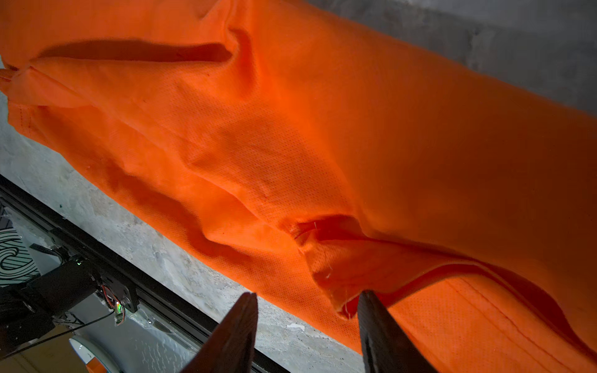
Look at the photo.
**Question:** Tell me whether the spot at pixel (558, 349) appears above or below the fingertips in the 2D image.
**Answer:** below

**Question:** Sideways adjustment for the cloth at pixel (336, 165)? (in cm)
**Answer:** 1.7 to the right

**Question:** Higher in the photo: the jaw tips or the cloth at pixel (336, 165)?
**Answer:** the cloth at pixel (336, 165)

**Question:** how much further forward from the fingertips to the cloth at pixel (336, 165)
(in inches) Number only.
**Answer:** 1.6

